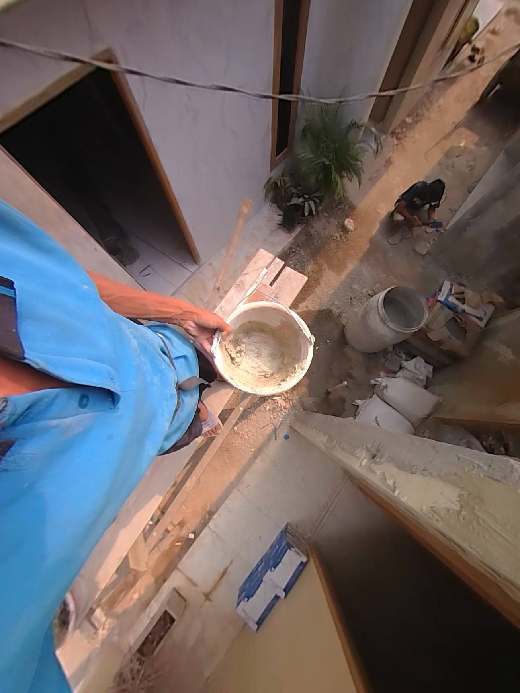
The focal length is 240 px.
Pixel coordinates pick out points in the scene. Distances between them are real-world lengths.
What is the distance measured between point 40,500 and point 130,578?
2059 millimetres

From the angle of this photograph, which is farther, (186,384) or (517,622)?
(517,622)

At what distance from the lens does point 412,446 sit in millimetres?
764

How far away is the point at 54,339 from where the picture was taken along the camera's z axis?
187 mm

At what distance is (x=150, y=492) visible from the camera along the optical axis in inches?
51.10

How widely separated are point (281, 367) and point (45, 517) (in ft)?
1.991

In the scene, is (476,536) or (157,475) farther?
(157,475)

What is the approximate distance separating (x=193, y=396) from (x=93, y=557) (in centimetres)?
136.0

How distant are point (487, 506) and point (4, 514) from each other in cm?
69.4

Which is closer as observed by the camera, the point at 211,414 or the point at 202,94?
the point at 211,414

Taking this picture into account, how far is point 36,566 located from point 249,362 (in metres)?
0.623

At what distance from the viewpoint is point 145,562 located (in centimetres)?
169.5

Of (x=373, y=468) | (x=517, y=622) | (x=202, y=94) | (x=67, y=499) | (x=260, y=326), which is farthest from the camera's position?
(x=202, y=94)

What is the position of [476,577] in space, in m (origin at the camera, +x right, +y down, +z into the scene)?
(1.120, 1.196, 1.233)

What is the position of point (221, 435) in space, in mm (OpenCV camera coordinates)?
(-328, 768, 2052)

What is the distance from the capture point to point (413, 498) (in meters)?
0.617

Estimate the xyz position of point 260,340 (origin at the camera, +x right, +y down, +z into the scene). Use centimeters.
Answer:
(0.1, -2.0, 77.1)

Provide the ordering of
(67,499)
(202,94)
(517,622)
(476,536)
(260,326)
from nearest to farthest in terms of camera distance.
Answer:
(67,499)
(476,536)
(260,326)
(517,622)
(202,94)

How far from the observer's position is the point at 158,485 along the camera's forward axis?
1302mm

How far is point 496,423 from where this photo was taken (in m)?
1.923

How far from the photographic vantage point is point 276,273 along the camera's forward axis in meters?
1.633

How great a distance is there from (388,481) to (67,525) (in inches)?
32.92

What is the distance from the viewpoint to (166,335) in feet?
1.789
